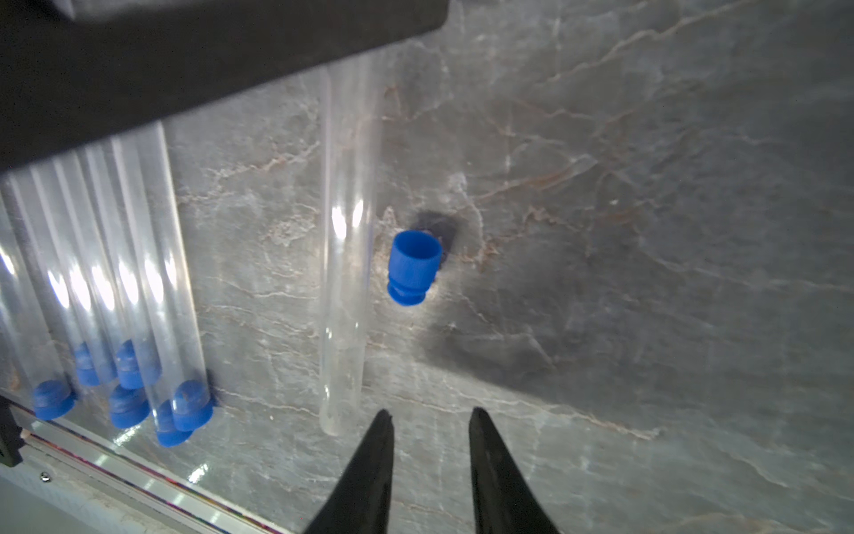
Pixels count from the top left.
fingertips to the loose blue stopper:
left by 5 mm, up by 48 mm and forward by 13 mm
